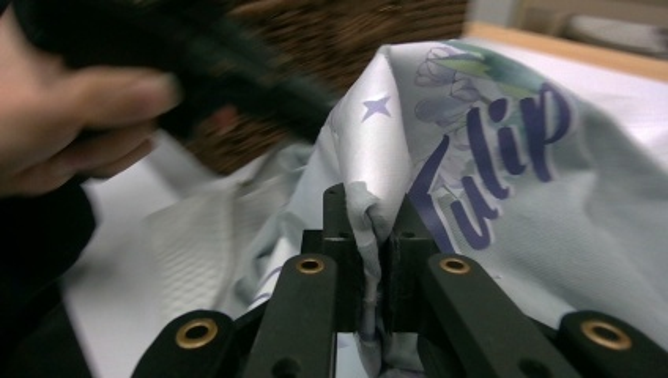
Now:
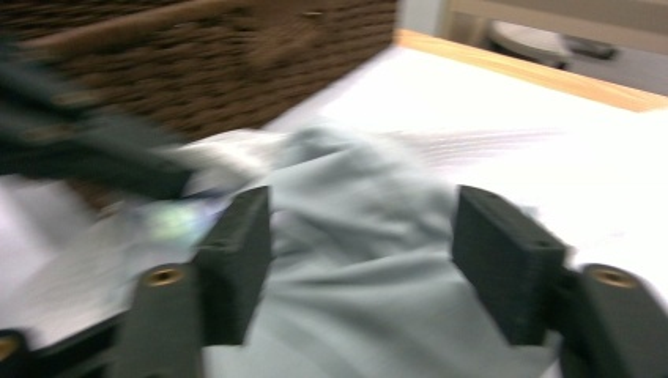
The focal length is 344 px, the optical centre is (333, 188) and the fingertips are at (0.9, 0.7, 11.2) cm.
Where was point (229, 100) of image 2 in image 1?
[318, 78]
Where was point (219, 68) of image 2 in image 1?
[314, 49]
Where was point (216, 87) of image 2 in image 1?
[309, 66]
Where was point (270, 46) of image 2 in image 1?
[355, 32]
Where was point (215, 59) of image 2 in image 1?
[312, 40]
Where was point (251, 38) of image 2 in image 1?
[341, 24]
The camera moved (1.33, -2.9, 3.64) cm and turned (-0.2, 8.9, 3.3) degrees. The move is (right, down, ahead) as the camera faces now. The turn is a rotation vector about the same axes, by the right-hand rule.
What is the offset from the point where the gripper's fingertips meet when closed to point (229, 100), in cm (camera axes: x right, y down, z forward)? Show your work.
Match in image 1: (318, 78)
Lens distortion: small
With the camera's turn undone = (318, 78) rotated by (0.2, -8.9, -3.3) degrees = (257, 77)
Parallax in x = 257 - 229 = 28 px
Pixels from centre = 257 - 333 = -76 px
Depth = (focal length * move right - pixels from centre * move ahead) / parallax = (344 * 1.33 - (-76) * 3.64) / 28 = (457.52 - (-276.64)) / 28 = 734.16 / 28 = 26.2 cm
Right of the camera = (x - centre x) * depth / focal length = (229 - 333) * 26.2 / 344 = -7.9 cm
Down from the camera = (y - centre y) * depth / focal length = (100 - 188) * 26.2 / 344 = -6.7 cm
Offset = (right, down, depth) - fingertips = (-7.9, -6.7, 26.2) - (0.9, 0.7, 11.2) = (-8.8, -7.4, 15.0) cm
Between the fingers? no
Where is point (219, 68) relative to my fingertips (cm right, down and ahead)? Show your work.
Match in image 1: (314, 49)
Lens distortion: small
With the camera's turn undone = (314, 49) rotated by (0.2, -8.9, -3.3) degrees = (251, 47)
Parallax in x = 251 - 219 = 32 px
Pixels from centre = 251 - 333 = -82 px
Depth = (focal length * move right - pixels from centre * move ahead) / parallax = (344 * 1.33 - (-82) * 3.64) / 32 = (457.52 - (-298.48)) / 32 = 756 / 32 = 23.6 cm
Right of the camera = (x - centre x) * depth / focal length = (219 - 333) * 23.6 / 344 = -7.8 cm
Down from the camera = (y - centre y) * depth / focal length = (68 - 188) * 23.6 / 344 = -8.2 cm
Offset = (right, down, depth) - fingertips = (-7.8, -8.2, 23.6) - (0.9, 0.7, 11.2) = (-8.7, -8.9, 12.4) cm
Between the fingers? no
